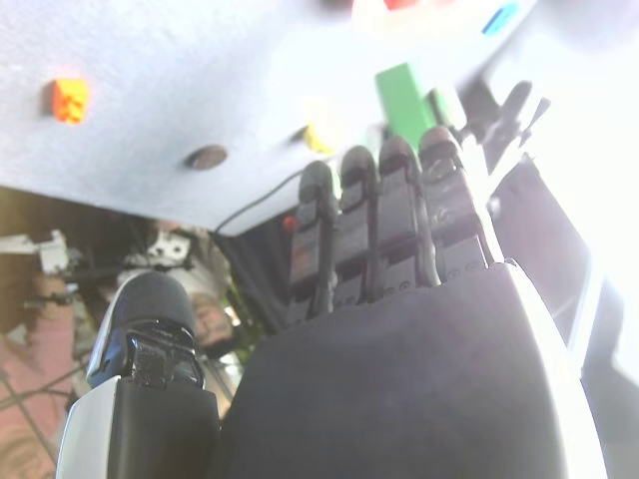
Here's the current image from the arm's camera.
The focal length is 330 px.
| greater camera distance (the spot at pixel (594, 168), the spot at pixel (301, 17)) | the spot at pixel (594, 168) |
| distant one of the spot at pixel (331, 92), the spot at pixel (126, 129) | the spot at pixel (331, 92) |
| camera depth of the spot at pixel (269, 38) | 0.27 meters |
